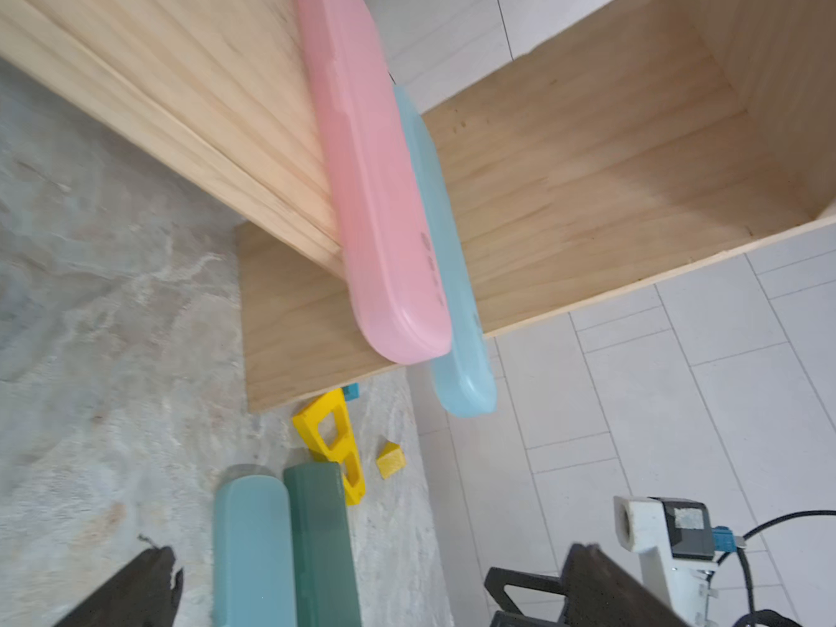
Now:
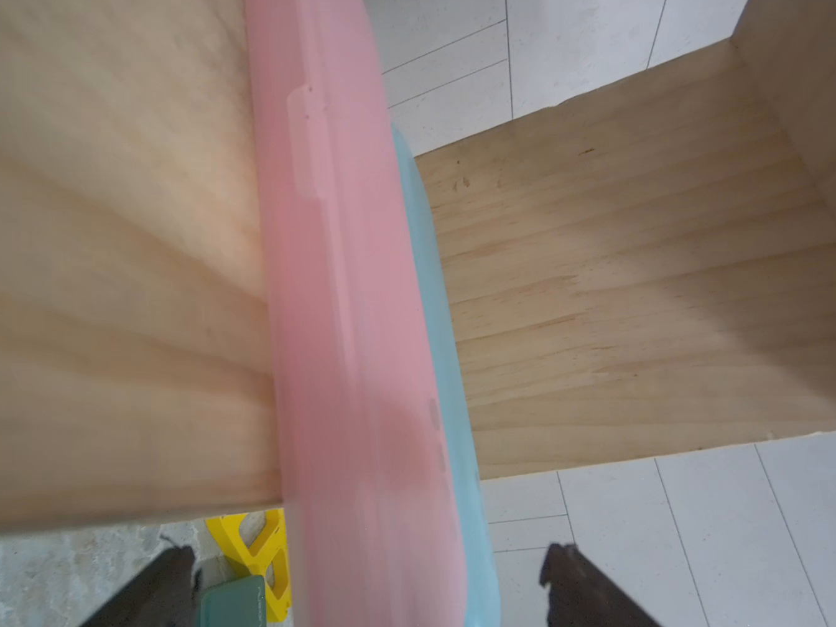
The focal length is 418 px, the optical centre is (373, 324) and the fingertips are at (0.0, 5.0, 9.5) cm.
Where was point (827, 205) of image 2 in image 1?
[732, 87]
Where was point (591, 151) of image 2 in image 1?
[555, 82]
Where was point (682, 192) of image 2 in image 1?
[623, 99]
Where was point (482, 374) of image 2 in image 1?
[482, 261]
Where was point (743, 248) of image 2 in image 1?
[669, 132]
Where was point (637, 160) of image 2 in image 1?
[589, 81]
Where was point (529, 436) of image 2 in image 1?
[517, 297]
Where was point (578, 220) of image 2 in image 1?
[547, 136]
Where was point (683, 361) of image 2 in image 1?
[626, 222]
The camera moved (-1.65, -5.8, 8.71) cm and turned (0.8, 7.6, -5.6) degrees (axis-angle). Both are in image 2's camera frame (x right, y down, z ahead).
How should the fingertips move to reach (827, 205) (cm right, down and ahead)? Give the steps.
Match in image 1: (732, 87)
Lens distortion: small
Without the rotation = (732, 87) rotated by (-0.8, -7.6, 5.6) degrees = (661, 147)
Parallax in x = 661 - 827 = -166 px
Pixels from centre = 661 - 373 = 288 px
Depth = (focal length * move right - pixels from centre * move ahead) / parallax = (418 * (-1.65) - 288 * 8.71) / (-166) = (-689.7 - 2508.48) / (-166) = -3198.18 / (-166) = 19.3 cm
Right of the camera ≈ 21.0 cm
Down from the camera ≈ -5.2 cm
From the fingertips = (right, down, depth) - fingertips = (21.0, -5.2, 19.3) - (0.0, 5.0, 9.5) = (21.0, -10.2, 9.8) cm
Between the fingers? no
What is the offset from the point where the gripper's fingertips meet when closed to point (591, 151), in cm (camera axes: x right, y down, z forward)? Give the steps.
Match in image 1: (555, 82)
Lens distortion: small
Without the rotation = (555, 82) rotated by (-0.8, -7.6, 5.6) degrees = (512, 117)
Parallax in x = 512 - 591 = -79 px
Pixels from centre = 512 - 373 = 139 px
Depth = (focal length * move right - pixels from centre * move ahead) / parallax = (418 * (-1.65) - 139 * 8.71) / (-79) = (-689.7 - 1210.69) / (-79) = -1900.39 / (-79) = 24.1 cm
Right of the camera ≈ 12.6 cm
Down from the camera ≈ -9.4 cm
From the fingertips = (right, down, depth) - fingertips = (12.6, -9.4, 24.1) - (0.0, 5.0, 9.5) = (12.6, -14.4, 14.6) cm
Between the fingers? no
